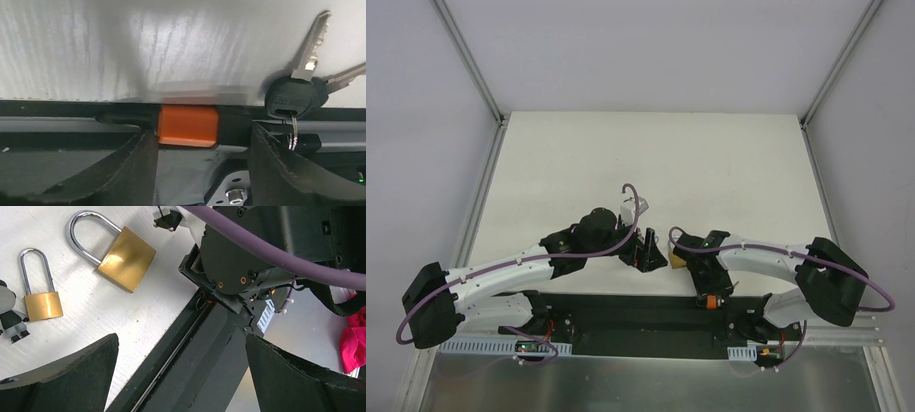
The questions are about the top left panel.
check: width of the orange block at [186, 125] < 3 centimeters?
Yes.

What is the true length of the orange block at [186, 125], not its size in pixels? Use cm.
About 2.7 centimeters.

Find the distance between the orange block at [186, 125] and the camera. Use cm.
About 13.3 centimeters.

